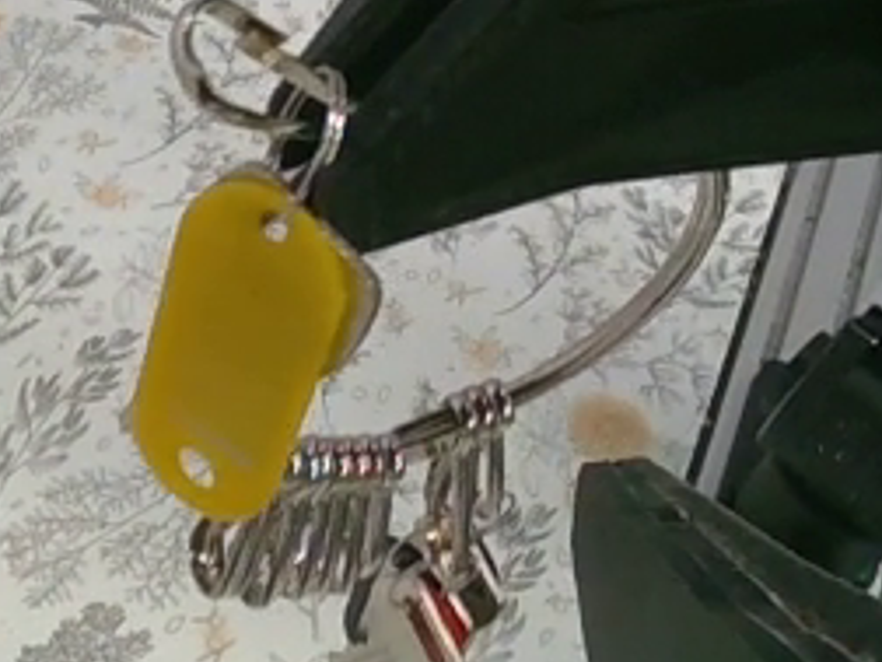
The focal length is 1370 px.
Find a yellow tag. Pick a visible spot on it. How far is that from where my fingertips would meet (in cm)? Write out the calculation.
Where the fingertips would meet: at (260, 487), depth ≈ 14.9 cm
Yellow tag: at (260, 288), depth ≈ 15.0 cm
Ahead = object depth - fingertip depth = 15.0 - 14.9 = 0.1 cm
Right of the fingertips ≈ 0.0 cm
Down from the fingertips ≈ -2.2 cm
Total distance = √(ahead² + right² + down²) = √(0.1² + 0.0² + (-2.2)²) = 2.2 cm
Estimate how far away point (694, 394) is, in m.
0.653
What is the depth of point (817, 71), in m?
0.154
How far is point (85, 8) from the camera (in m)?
0.770
